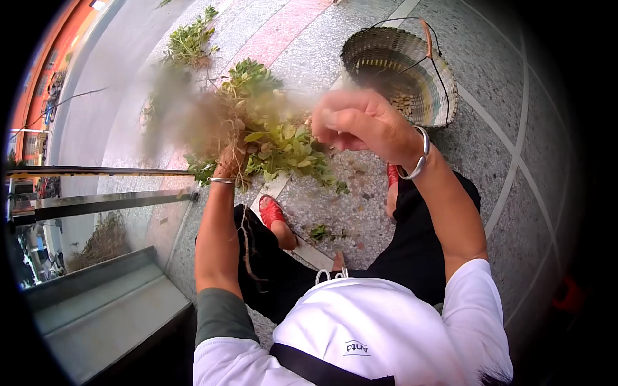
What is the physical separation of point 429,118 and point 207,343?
818 millimetres

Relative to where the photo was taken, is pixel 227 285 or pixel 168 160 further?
pixel 168 160

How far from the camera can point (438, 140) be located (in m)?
0.66

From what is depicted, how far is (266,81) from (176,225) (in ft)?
2.68

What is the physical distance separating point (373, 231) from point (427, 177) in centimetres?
58.1

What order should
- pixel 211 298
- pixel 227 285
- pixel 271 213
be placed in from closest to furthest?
1. pixel 211 298
2. pixel 227 285
3. pixel 271 213

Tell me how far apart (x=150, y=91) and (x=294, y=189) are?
1023mm

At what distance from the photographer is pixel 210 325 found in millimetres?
190

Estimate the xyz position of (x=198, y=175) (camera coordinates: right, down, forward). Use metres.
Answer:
(-0.422, -0.059, 0.679)

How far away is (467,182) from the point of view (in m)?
0.28

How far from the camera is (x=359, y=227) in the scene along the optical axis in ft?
2.42

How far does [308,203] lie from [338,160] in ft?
0.66

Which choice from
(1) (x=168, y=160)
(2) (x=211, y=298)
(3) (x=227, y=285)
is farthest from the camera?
(1) (x=168, y=160)

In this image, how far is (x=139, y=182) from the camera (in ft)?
2.91

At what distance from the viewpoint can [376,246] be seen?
73.1 centimetres

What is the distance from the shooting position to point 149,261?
0.84 m

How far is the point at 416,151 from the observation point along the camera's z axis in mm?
168

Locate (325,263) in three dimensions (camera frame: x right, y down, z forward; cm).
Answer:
(7.3, 28.9, 75.2)

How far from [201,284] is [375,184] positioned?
25.74 inches

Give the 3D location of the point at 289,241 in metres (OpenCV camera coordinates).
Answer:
(-0.063, 0.171, 0.657)

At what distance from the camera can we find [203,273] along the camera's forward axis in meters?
0.28

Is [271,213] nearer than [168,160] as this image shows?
Yes
